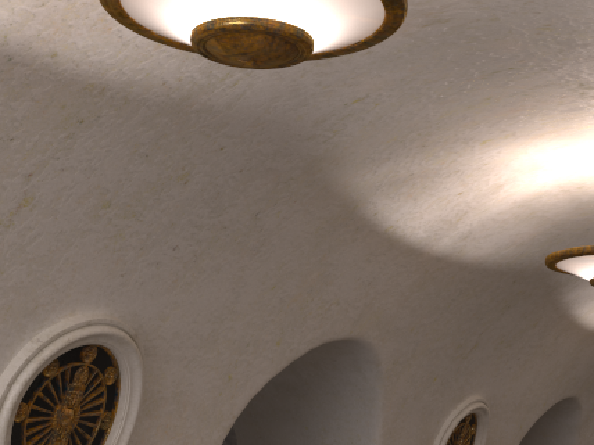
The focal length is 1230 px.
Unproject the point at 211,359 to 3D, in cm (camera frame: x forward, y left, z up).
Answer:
(810, 55, -90)

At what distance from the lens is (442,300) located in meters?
10.2

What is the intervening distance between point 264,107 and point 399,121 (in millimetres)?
1024

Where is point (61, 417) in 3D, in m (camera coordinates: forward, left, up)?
(7.01, 1.31, -1.10)

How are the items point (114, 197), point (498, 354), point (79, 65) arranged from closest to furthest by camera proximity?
point (79, 65) < point (114, 197) < point (498, 354)

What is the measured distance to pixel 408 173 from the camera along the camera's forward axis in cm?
802

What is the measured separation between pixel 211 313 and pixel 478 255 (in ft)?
9.32

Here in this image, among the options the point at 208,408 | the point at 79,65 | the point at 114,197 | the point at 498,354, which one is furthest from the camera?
the point at 498,354

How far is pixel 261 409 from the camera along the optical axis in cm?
1105

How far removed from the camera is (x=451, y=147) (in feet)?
25.8

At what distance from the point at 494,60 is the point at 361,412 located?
15.5 feet

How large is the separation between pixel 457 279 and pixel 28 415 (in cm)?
431

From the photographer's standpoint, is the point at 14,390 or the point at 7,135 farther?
the point at 14,390

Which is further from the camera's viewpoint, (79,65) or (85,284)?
(85,284)

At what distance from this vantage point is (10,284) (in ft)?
20.9

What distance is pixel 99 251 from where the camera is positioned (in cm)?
674

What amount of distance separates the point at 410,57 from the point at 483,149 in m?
1.64

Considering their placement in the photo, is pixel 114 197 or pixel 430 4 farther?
pixel 114 197

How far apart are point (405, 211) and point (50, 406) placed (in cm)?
271

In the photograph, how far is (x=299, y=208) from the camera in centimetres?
773

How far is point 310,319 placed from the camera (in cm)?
883

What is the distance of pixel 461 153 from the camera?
26.2 feet

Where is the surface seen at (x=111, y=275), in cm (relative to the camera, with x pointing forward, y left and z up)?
(693, 102, -30)
